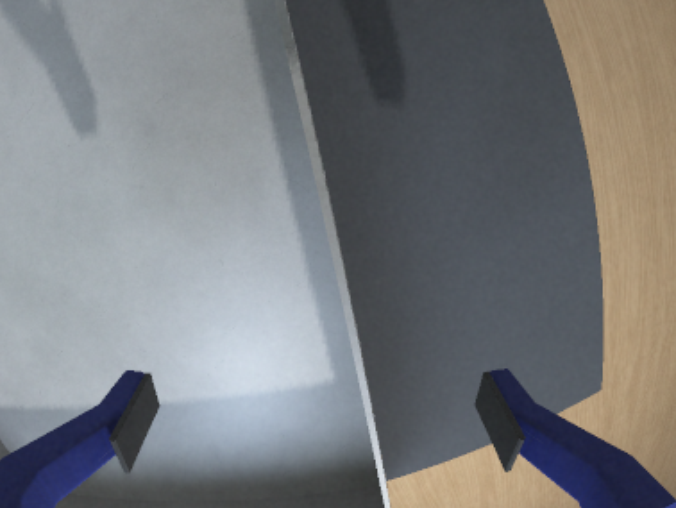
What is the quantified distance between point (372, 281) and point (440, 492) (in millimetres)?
1449

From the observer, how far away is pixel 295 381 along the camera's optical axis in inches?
7.16

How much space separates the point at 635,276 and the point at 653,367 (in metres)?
0.48

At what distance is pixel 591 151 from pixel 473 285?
3.063 ft

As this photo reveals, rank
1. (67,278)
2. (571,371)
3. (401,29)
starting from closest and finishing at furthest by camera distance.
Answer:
(401,29), (67,278), (571,371)

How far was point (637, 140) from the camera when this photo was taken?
2.780ft

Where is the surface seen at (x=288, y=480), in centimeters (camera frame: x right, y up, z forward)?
(-2.7, -13.3, 20.9)

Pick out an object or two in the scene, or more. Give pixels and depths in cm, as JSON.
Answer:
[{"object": "bin", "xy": [117, 235], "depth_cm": 15.1}]

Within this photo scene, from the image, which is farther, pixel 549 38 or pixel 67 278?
pixel 67 278

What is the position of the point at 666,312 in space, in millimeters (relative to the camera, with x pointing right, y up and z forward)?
(1141, -209, 1063)

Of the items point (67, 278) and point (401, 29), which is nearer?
point (401, 29)

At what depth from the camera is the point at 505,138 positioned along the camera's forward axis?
0.15 m

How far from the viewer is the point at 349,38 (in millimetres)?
133

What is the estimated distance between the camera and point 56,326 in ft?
0.54

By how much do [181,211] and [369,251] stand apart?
0.254 feet

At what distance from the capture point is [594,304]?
0.18m

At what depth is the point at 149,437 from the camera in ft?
0.63

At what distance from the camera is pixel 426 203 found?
6.21 inches
